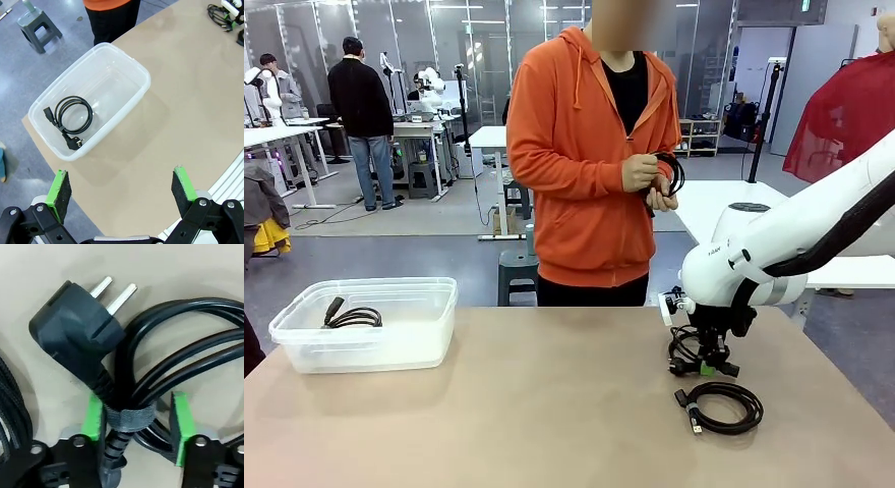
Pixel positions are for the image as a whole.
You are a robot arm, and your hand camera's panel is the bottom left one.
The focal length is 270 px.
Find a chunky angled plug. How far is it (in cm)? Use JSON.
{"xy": [72, 332], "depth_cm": 11.0}
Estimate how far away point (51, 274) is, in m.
0.128
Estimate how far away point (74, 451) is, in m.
0.098
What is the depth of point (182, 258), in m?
0.130
